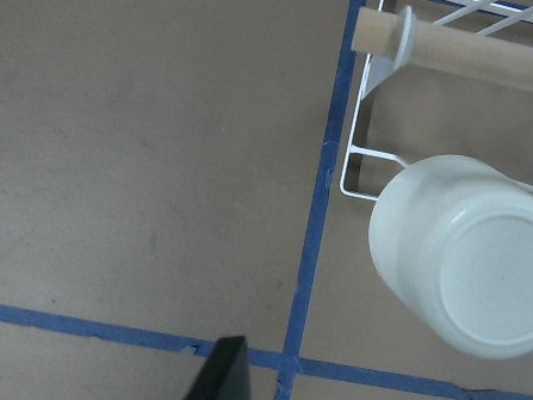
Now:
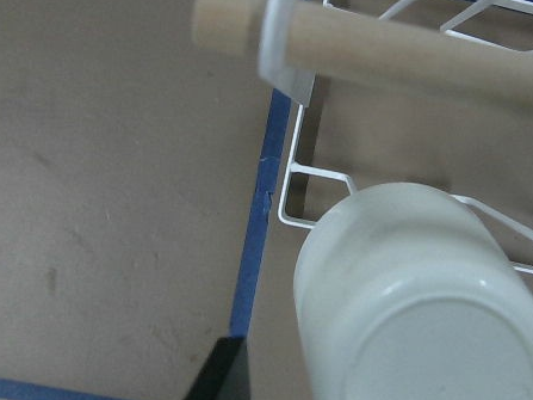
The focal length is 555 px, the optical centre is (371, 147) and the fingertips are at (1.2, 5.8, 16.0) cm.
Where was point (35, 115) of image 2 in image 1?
[139, 106]
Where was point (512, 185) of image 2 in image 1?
[527, 163]
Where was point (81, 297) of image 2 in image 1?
[176, 256]
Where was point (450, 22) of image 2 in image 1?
[484, 30]
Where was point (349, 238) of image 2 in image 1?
[426, 186]
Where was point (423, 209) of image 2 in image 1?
[476, 168]
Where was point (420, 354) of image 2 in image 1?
[487, 253]
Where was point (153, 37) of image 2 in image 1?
[236, 41]
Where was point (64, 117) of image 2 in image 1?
[163, 108]
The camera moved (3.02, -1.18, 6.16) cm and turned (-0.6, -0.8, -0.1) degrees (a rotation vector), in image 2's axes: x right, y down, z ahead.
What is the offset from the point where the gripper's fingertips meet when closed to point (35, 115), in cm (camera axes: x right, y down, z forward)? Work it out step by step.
In image 1: (139, 106)
Lens distortion: small
With the camera's turn undone = (139, 106) rotated by (0.6, 0.8, 0.1) degrees = (148, 100)
Parallax in x = 148 - 35 = 113 px
Pixels from centre = 148 - 371 = -223 px
Depth = (focal length · move right - pixels from centre · move ahead) / parallax = (555 · 3.02 - (-223) · 6.16) / 113 = (1676.1 - (-1373.68)) / 113 = 3049.78 / 113 = 27.0 cm
Right of the camera = (x - centre x) · depth / focal length = (35 - 371) · 27.0 / 555 = -16.3 cm
Down from the camera = (y - centre y) · depth / focal length = (115 - 147) · 27.0 / 555 = -1.6 cm
Offset = (right, down, depth) - fingertips = (-16.3, -1.6, 27.0) - (1.2, 5.8, 16.0) = (-17.5, -7.4, 11.0) cm
Between the fingers? no
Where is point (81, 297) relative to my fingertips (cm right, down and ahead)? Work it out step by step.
In image 1: (176, 256)
Lens distortion: small
With the camera's turn undone = (176, 256) rotated by (0.6, 0.8, 0.1) degrees = (185, 249)
Parallax in x = 185 - 81 = 104 px
Pixels from centre = 185 - 371 = -186 px
Depth = (focal length · move right - pixels from centre · move ahead) / parallax = (555 · 3.02 - (-186) · 6.16) / 104 = (1676.1 - (-1145.76)) / 104 = 2821.86 / 104 = 27.1 cm
Right of the camera = (x - centre x) · depth / focal length = (81 - 371) · 27.1 / 555 = -14.2 cm
Down from the camera = (y - centre y) · depth / focal length = (297 - 147) · 27.1 / 555 = 7.3 cm
Offset = (right, down, depth) - fingertips = (-14.2, 7.3, 27.1) - (1.2, 5.8, 16.0) = (-15.4, 1.5, 11.1) cm
Between the fingers? no
